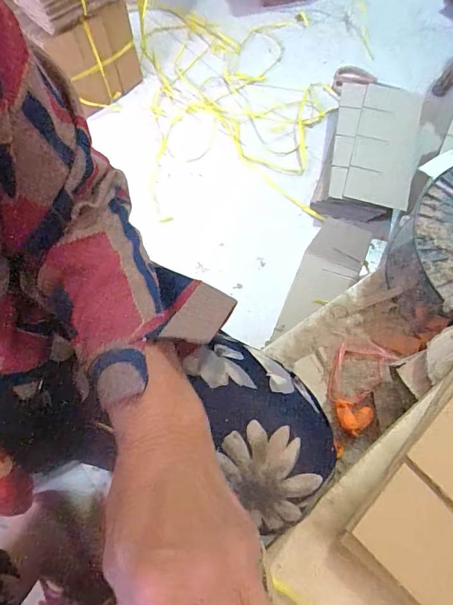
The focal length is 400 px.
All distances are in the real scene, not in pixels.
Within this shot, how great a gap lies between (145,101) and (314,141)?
44.7 cm

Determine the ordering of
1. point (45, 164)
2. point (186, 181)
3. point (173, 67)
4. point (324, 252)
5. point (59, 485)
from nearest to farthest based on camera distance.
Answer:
point (45, 164), point (59, 485), point (324, 252), point (186, 181), point (173, 67)

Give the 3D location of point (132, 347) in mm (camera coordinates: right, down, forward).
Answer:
(-58, 28, 249)

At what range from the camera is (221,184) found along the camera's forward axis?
958 millimetres

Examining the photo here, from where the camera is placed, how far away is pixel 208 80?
1066 mm

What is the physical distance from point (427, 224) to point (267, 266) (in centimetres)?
40.5

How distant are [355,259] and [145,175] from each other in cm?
51.6

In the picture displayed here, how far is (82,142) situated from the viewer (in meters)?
0.255

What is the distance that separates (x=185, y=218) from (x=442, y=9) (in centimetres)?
98.2

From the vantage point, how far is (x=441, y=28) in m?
1.126

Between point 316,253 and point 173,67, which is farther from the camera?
point 173,67

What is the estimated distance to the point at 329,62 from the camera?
3.408 feet

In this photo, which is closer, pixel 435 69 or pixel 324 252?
pixel 324 252

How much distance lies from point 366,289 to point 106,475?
0.537m

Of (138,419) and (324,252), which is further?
(324,252)

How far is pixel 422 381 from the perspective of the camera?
0.417 m

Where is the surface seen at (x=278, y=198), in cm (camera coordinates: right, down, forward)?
(12.0, -23.7, 91.9)

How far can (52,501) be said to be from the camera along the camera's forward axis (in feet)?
2.094

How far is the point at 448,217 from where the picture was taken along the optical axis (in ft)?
1.564

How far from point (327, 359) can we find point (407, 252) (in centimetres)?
19.7

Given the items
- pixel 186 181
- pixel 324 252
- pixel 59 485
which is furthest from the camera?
pixel 186 181

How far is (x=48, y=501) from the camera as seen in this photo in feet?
2.085

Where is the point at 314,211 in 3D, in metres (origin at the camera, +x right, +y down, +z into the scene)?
(0.195, -0.201, 0.879)
